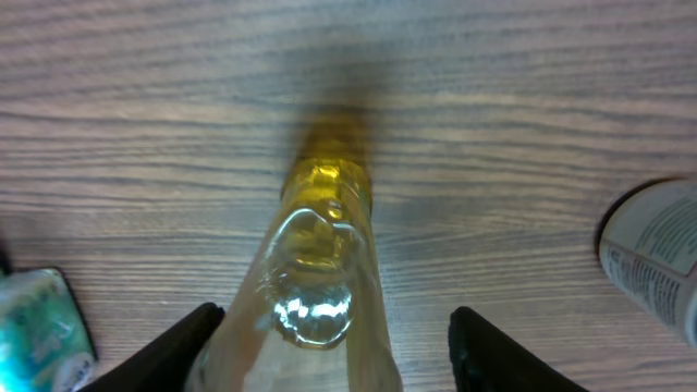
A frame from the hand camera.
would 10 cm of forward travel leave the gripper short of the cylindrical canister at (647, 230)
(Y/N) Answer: N
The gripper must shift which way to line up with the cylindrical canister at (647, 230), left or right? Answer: right
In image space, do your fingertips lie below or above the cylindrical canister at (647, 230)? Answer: below
